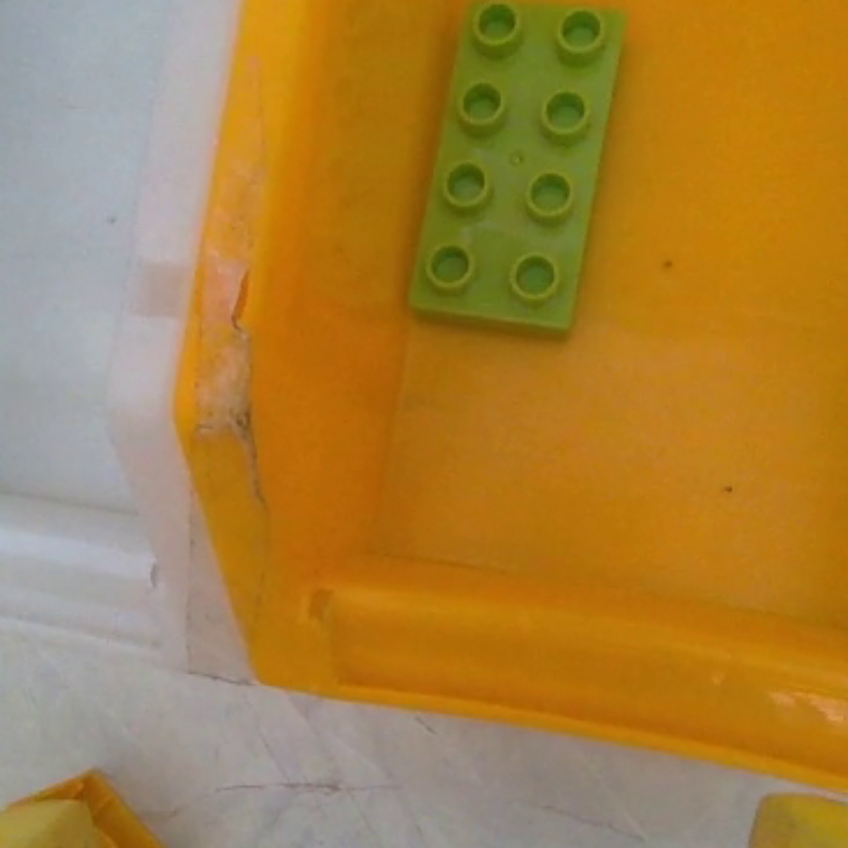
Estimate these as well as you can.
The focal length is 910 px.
How wide is the long lime green brick located at [501, 246], so I know how far to open the claw? In mm, please.
Answer:
30
How long does the long lime green brick located at [501, 246] measure from end to end? In mm, please.
Answer:
62
camera to the long lime green brick located at [501, 246] distance pls
In mm, please.
Answer:
173
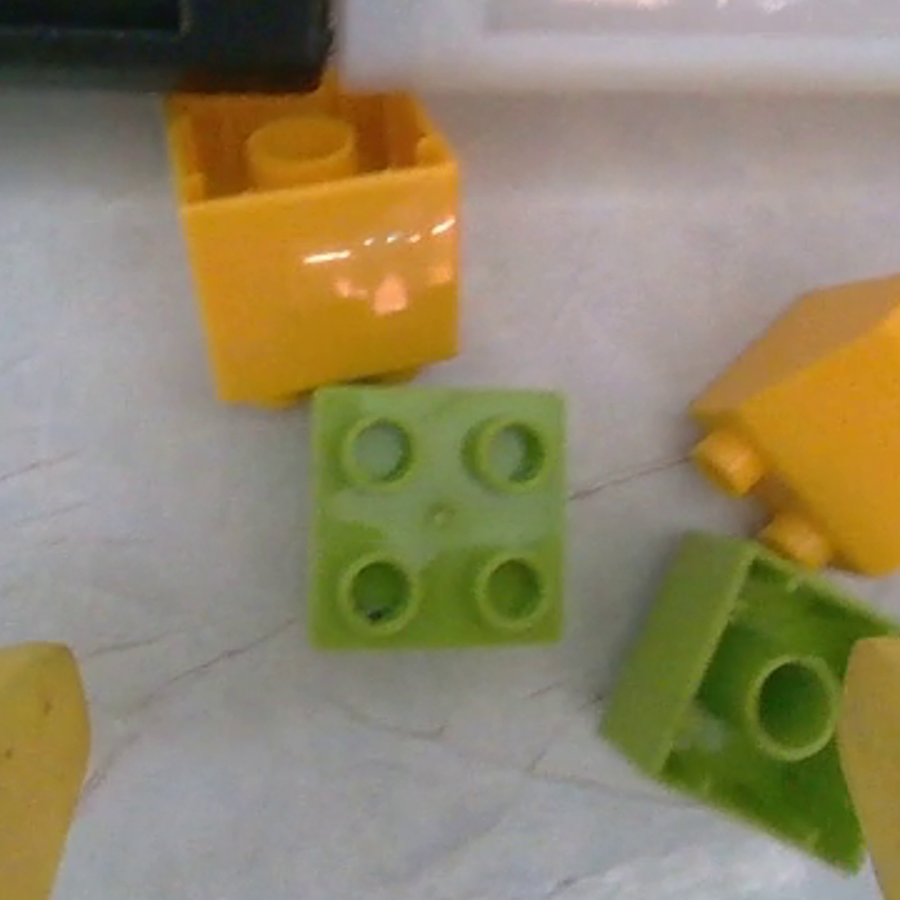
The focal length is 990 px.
How wide is the green lego located at [436, 483], so I know how far to open the claw? In mm, please.
Answer:
30
camera to the green lego located at [436, 483] distance pls
In mm, please.
Answer:
116
